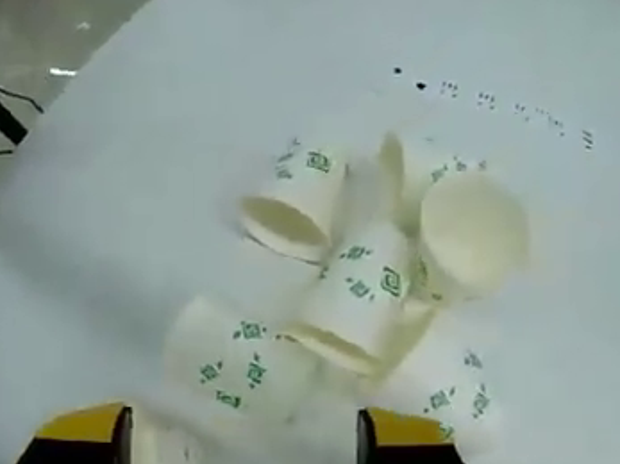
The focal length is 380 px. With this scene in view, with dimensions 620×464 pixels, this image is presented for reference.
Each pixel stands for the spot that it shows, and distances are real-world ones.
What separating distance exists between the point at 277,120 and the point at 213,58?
0.509 feet

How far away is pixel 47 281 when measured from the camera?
0.996ft

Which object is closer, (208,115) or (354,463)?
(354,463)

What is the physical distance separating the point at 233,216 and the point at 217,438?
0.18 metres

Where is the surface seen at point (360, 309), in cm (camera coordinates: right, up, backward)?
(2.8, -4.3, -20.4)

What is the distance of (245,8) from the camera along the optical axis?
48.0 cm

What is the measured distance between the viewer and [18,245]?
0.33 m

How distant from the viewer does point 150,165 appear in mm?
353

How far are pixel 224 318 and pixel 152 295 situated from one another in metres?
0.11

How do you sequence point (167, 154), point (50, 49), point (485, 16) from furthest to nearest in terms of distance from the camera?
point (50, 49), point (485, 16), point (167, 154)

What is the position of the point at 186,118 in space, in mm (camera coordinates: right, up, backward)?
(-131, 124, -379)

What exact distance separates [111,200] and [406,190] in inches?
11.03

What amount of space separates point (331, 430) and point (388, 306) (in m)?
0.10

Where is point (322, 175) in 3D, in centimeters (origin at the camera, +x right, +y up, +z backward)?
(0.9, 3.8, -25.4)

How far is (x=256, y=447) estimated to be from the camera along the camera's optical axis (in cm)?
22.7

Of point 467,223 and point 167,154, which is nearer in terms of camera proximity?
point 467,223

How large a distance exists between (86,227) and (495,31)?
21.53 inches

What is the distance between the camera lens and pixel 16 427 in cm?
23.4

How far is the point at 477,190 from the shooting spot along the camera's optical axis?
20.9 centimetres

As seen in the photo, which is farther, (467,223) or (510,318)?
(510,318)

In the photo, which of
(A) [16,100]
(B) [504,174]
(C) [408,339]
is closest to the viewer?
(C) [408,339]

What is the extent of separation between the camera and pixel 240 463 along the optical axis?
8.75 inches

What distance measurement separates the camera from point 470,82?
359 millimetres
